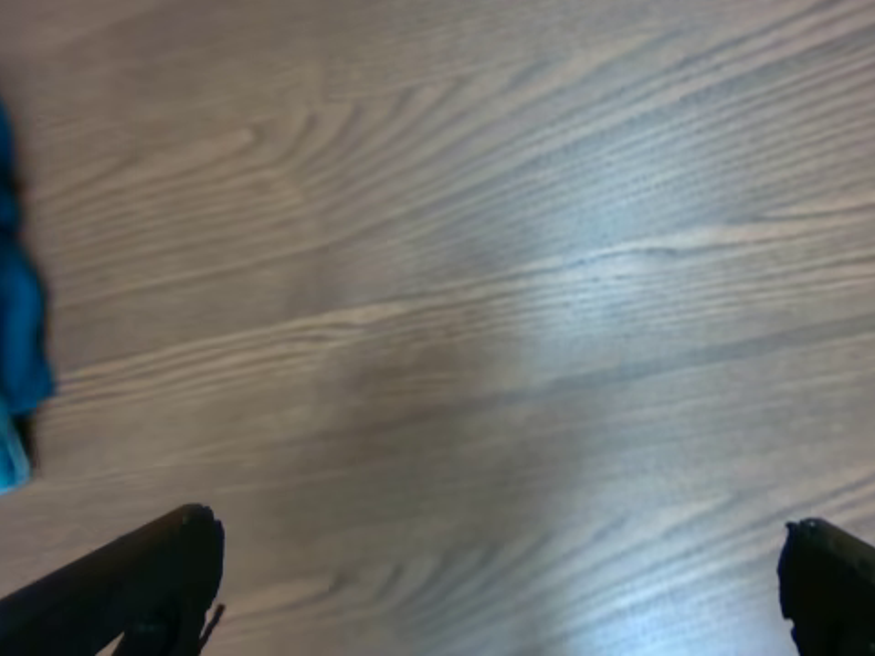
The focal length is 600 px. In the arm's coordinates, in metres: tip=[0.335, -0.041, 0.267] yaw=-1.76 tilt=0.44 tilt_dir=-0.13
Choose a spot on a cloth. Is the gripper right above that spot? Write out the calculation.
Cloth: at (6, 300)
Going straight down, the gripper lands at: (516, 377)
Offset right in the picture ≈ -0.301 m
Offset up in the picture ≈ 0.044 m
Picture right, in the arm's axes = (cos(yaw), sin(yaw)) = (cos(-1.76), sin(-1.76)) = (-0.188, -0.982)
Picture up, in the arm's axes = (-sin(yaw), cos(yaw)) = (0.982, -0.188)
Move = offset right × picture right + offset up × picture up = -0.301 × (-0.188, -0.982) + 0.044 × (0.982, -0.188) = (0.100, 0.287) m
Target = tip + move = (0.335, -0.041) + (0.100, 0.287) = (0.435, 0.246) m
Length of the move = √(0.100² + 0.287²) = 0.304 m
Lined up (within 0.02 m)? 0.304 ≥ 0.02, so no
